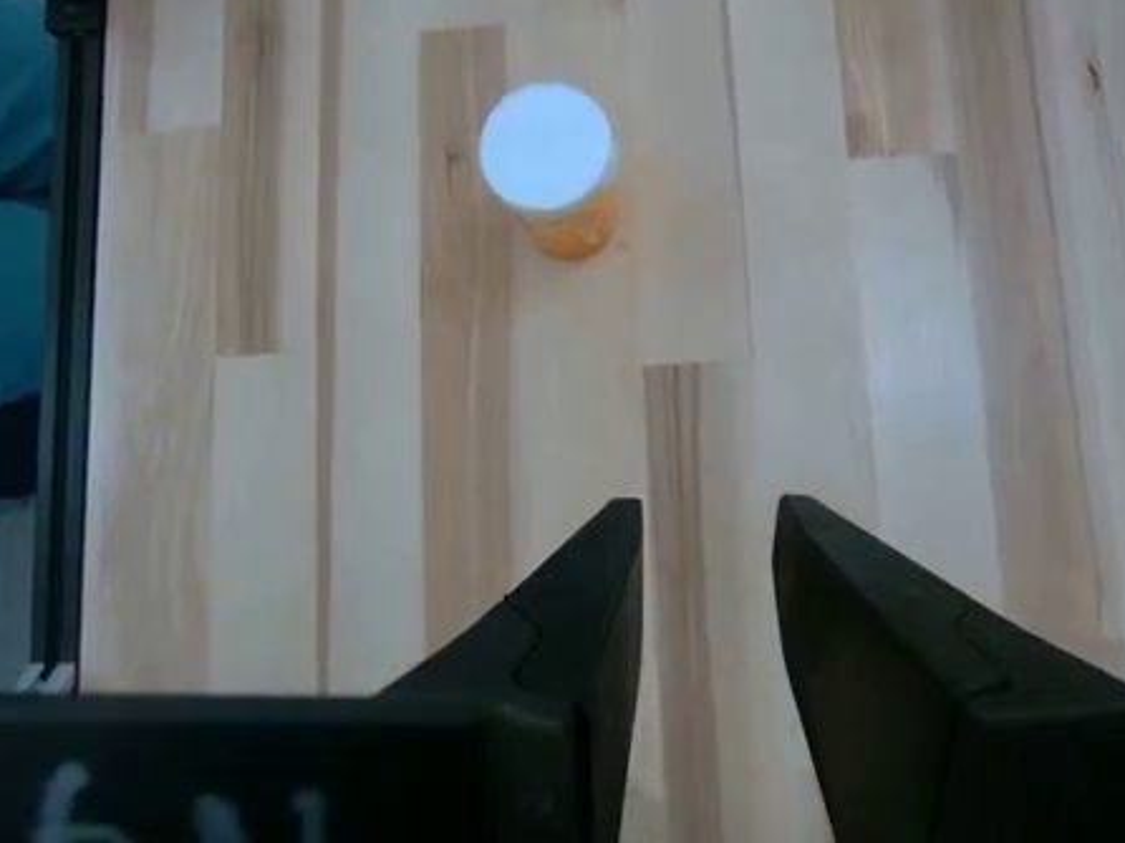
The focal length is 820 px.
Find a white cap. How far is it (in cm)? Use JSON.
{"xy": [548, 157], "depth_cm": 27.2}
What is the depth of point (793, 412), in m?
0.322
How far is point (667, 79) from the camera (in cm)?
34.4
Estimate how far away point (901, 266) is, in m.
0.327
